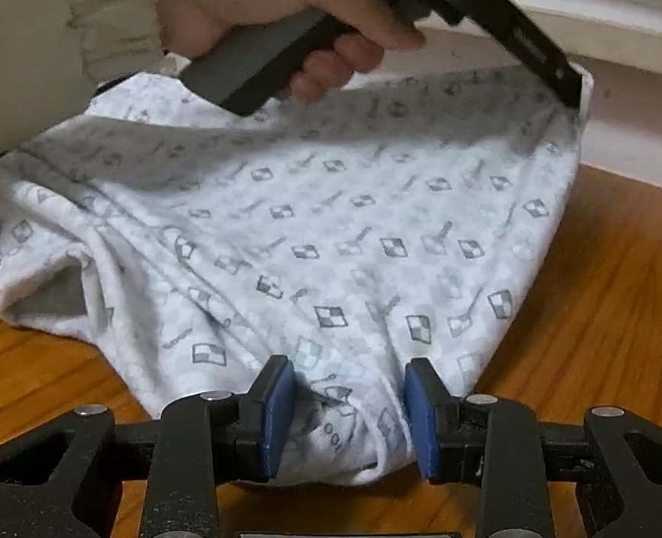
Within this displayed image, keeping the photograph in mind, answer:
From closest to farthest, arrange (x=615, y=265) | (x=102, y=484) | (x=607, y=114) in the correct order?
(x=102, y=484), (x=615, y=265), (x=607, y=114)

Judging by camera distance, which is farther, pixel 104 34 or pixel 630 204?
pixel 630 204

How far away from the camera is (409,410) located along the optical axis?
0.415 ft

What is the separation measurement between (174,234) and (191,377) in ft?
0.262

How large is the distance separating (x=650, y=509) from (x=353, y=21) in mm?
231

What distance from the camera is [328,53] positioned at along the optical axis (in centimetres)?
26.0

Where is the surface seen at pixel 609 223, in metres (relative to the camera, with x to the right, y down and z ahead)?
(0.159, -0.025, 0.300)

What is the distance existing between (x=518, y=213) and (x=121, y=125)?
22.3cm

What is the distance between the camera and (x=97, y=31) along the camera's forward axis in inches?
8.71

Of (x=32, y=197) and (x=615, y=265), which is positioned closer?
(x=32, y=197)

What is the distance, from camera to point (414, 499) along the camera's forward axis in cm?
13.0

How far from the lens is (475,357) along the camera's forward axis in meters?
0.150

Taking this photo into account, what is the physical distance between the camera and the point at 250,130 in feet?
0.948

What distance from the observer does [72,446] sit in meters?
0.078

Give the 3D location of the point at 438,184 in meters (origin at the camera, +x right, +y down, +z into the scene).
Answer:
(0.045, -0.035, 0.234)

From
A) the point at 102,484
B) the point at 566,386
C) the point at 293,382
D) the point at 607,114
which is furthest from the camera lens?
the point at 607,114

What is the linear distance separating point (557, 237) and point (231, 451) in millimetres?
232

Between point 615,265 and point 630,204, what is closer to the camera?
point 615,265

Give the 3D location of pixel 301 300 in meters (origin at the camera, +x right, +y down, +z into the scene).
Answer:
(-0.008, 0.009, 0.165)

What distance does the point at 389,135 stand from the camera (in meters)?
0.265

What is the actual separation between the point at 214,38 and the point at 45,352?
16.2cm

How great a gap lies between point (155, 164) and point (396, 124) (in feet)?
0.389

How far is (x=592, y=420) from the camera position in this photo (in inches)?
3.38
